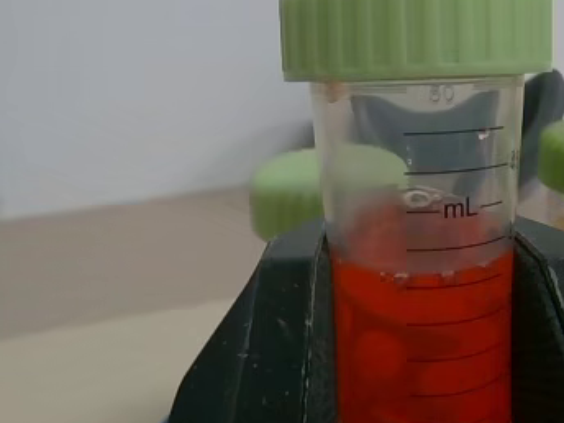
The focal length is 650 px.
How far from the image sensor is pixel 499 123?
7.3 cm

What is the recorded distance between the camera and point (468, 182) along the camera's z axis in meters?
0.073

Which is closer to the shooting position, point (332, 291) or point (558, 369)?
point (558, 369)

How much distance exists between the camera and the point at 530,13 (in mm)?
68

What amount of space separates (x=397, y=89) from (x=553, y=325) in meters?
0.030

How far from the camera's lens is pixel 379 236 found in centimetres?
7.7

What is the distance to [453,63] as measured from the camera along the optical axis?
0.217 ft

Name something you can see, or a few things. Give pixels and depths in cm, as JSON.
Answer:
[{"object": "red test tube", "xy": [423, 327], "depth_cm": 7.7}]

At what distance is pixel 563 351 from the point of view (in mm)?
61

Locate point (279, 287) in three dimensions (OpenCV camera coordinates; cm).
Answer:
(0.0, 0.9, 7.6)

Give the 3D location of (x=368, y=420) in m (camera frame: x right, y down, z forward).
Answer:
(0.011, 0.027, 0.085)

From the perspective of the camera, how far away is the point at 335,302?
0.282 ft

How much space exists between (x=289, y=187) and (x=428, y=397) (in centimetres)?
6.3

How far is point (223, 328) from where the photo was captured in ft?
0.233

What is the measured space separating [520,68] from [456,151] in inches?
0.46
